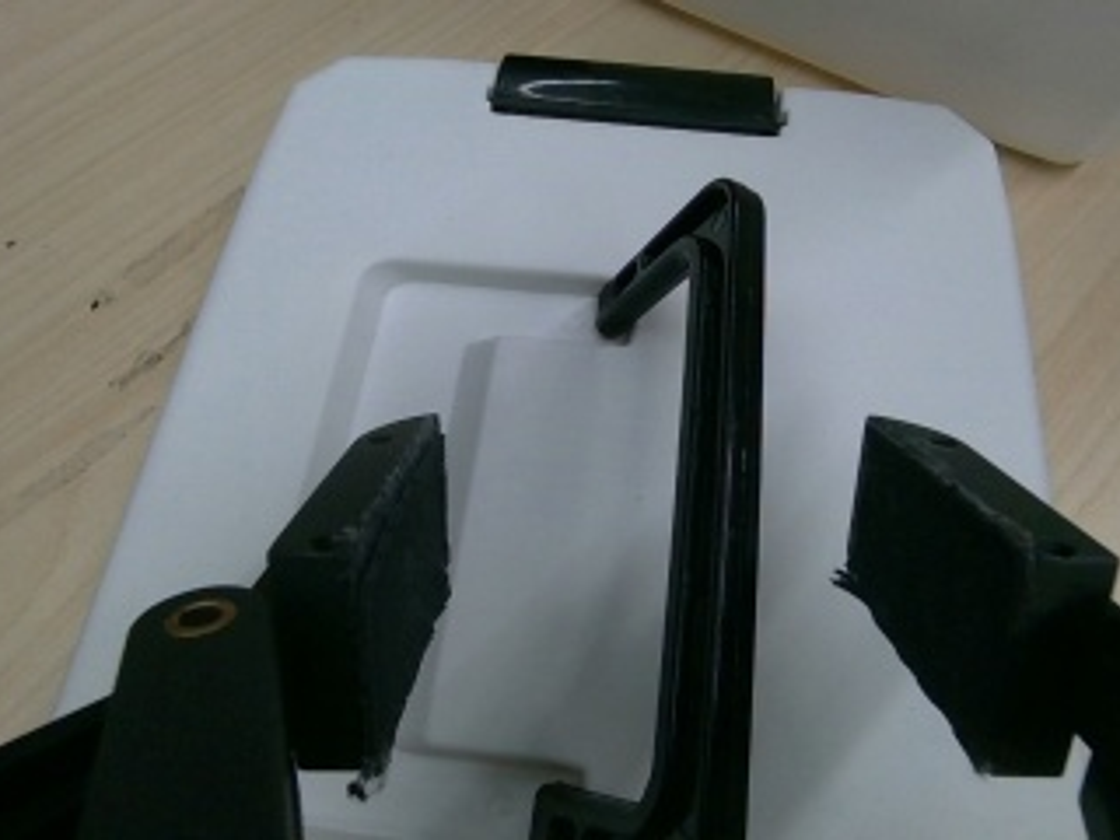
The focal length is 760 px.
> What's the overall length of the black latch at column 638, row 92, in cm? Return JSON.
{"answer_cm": 6.8}
